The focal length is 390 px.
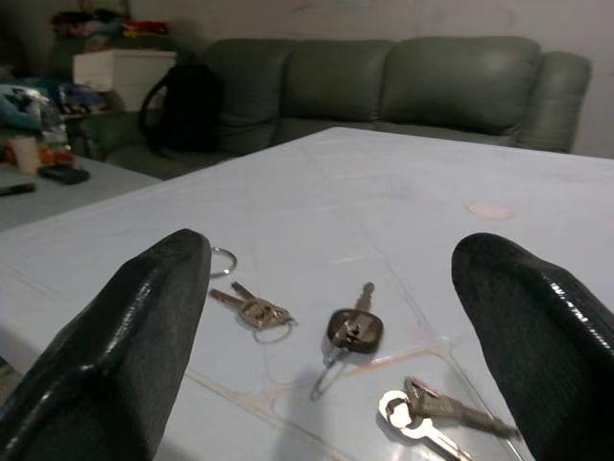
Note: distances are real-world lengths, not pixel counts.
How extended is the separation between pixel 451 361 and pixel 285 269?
13.9 cm

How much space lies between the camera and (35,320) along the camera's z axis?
245 millimetres

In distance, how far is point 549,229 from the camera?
1.300ft

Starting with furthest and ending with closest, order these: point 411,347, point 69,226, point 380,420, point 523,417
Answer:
point 69,226 → point 411,347 → point 380,420 → point 523,417

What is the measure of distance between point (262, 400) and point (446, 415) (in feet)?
0.296

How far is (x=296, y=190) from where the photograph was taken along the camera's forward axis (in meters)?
0.489

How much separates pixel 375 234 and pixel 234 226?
0.138 meters

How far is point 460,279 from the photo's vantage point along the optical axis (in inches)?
3.96

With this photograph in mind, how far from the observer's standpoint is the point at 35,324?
0.796 ft

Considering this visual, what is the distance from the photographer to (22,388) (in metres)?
0.054

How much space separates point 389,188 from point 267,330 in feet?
1.040

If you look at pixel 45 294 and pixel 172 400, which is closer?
pixel 172 400

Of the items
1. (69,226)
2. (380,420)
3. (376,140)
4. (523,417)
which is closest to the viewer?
(523,417)

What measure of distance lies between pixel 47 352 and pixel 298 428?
0.149 metres

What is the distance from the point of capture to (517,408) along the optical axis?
0.251 feet

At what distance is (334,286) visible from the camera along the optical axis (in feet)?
0.943

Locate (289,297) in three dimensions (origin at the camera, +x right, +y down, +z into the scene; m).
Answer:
(-0.012, 0.050, 0.273)

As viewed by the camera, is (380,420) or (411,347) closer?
(380,420)

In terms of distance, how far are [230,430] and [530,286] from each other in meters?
0.155

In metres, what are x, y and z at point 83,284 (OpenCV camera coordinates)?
(-0.161, 0.043, 0.283)

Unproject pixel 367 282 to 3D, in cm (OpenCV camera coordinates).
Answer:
(4.6, 4.3, 29.2)

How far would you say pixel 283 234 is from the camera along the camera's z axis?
0.369m

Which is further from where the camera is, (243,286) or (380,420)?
(243,286)
